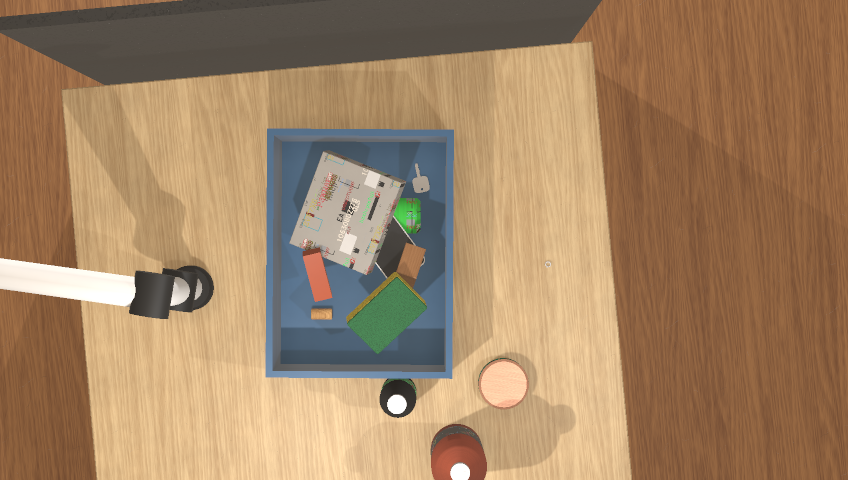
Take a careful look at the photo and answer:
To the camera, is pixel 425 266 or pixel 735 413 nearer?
pixel 425 266

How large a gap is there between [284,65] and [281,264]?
58.3 cm

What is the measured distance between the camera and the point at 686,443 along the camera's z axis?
376.3 centimetres

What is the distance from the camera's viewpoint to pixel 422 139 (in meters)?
2.936

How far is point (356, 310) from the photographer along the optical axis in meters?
2.871

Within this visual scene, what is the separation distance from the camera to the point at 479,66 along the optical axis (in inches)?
118.74

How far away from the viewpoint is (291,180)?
9.883ft

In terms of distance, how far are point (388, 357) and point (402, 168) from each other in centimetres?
32.2

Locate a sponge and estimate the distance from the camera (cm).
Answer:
(386, 312), 285.5 cm

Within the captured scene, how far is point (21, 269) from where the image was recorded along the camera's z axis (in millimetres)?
2593

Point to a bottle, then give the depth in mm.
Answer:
(457, 454), 2744 mm

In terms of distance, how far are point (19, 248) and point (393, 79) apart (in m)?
1.138

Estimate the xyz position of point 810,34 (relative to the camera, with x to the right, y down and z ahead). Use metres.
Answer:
(0.821, -0.437, 3.765)

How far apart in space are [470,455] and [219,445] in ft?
1.628

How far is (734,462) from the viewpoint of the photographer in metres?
3.763

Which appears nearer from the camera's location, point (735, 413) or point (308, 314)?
point (308, 314)

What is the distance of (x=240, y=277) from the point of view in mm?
3015

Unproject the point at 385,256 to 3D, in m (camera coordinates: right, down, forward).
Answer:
(-0.064, 0.027, 2.945)
